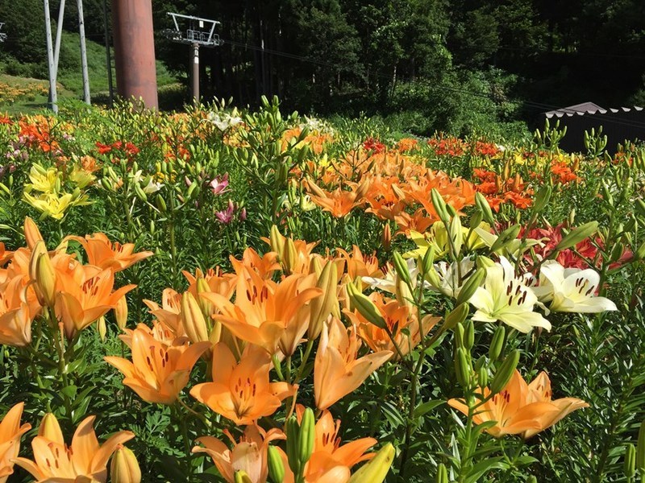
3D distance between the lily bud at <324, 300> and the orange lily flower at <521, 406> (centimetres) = 28
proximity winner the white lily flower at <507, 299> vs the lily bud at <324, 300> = lily bud
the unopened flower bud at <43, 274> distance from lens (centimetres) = 83
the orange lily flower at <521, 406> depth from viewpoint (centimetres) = 84
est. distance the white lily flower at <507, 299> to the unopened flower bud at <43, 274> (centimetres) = 61
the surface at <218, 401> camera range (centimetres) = 75
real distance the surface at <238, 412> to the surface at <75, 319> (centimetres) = 26
